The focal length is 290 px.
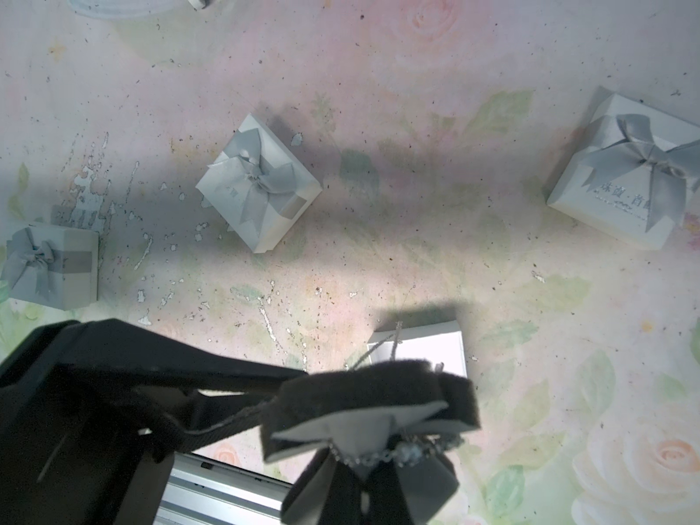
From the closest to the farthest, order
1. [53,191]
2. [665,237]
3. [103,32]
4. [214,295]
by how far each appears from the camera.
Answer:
1. [665,237]
2. [214,295]
3. [103,32]
4. [53,191]

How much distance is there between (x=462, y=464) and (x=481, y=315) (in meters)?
0.12

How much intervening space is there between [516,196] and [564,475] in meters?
0.21

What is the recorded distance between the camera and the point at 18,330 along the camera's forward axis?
14.10 inches

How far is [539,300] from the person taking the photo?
0.23m

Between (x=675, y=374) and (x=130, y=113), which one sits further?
(x=130, y=113)

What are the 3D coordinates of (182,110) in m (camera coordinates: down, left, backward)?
(-0.137, 0.163, -0.297)

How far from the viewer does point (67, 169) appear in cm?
33.2

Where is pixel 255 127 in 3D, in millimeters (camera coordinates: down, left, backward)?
(-98, 74, -238)

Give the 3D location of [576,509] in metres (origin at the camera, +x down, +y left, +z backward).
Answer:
(0.185, -0.182, -0.226)

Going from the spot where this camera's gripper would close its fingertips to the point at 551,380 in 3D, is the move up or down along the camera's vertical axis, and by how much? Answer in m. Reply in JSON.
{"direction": "down", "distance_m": 0.034}

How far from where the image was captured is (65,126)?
0.33 m

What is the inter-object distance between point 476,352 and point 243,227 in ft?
0.70

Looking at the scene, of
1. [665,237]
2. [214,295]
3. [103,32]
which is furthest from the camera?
[103,32]

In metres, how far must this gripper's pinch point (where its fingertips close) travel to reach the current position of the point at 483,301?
0.18

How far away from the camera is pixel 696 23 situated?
20.1 cm

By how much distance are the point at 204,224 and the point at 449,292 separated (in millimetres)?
238

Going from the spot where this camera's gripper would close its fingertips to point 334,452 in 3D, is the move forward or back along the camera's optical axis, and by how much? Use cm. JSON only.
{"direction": "back", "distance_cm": 2.0}

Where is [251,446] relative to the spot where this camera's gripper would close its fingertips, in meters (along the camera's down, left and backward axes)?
(0.116, 0.100, -0.197)

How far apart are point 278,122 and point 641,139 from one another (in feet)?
0.89

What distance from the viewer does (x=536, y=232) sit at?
0.745 ft

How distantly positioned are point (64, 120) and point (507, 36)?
1.444 feet

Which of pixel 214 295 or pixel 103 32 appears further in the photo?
pixel 103 32

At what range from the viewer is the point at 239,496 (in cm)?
29.4

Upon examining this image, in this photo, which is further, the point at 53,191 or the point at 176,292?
the point at 53,191

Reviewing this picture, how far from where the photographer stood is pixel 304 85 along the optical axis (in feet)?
0.88

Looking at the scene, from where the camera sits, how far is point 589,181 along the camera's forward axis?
0.659ft
